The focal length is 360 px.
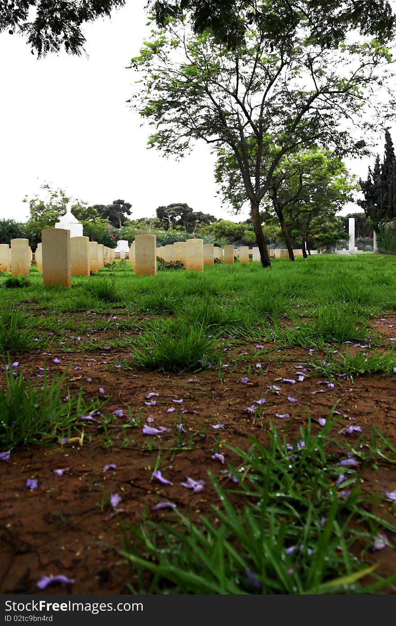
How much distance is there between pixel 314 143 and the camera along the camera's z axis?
14156 mm

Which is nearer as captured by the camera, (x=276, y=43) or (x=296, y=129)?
(x=276, y=43)

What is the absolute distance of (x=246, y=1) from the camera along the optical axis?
479cm

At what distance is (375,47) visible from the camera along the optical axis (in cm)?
1159

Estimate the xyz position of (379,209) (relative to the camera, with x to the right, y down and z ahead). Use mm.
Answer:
(17358, -9916, 34688)

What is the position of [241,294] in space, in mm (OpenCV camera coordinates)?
(692, -295, 5723)

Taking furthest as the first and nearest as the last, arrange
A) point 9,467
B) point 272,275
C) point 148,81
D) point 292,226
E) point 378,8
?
point 292,226 → point 148,81 → point 272,275 → point 378,8 → point 9,467

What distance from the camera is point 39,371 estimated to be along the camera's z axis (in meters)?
2.33

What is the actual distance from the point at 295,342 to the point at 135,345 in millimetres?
1346

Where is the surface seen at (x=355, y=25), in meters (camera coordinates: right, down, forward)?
(2.29, -4.18, 5.29)

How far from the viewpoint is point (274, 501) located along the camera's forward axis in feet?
3.56

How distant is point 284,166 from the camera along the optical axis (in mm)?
19906

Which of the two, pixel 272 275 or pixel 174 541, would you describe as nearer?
pixel 174 541

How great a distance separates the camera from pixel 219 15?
458 centimetres

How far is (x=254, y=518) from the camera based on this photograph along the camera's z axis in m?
1.00

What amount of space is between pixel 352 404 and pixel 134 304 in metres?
3.56

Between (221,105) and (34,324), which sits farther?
(221,105)

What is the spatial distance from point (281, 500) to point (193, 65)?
14078 millimetres

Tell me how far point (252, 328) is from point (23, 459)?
2.52m

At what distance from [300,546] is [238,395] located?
1102 mm

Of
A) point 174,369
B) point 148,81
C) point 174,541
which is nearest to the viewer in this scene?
point 174,541

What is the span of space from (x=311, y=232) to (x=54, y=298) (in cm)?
2980
